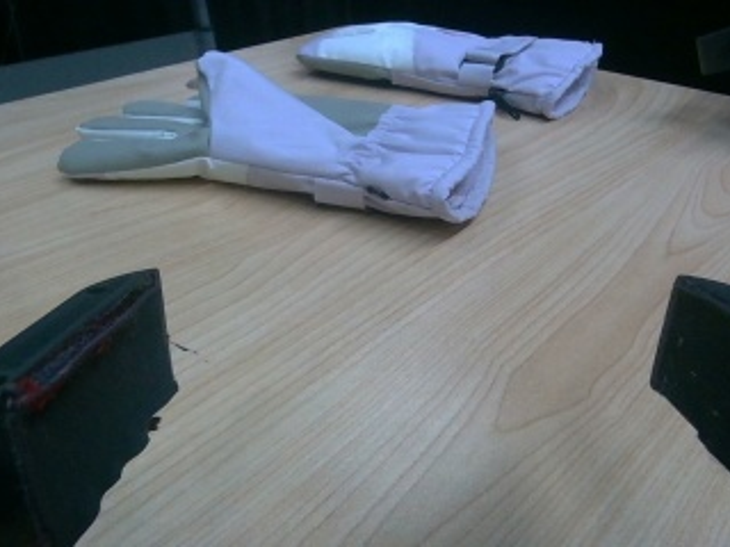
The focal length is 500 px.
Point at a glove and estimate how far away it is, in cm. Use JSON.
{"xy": [528, 71], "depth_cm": 34.2}
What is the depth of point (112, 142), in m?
0.282
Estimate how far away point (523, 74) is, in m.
0.341
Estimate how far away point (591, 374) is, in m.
0.163
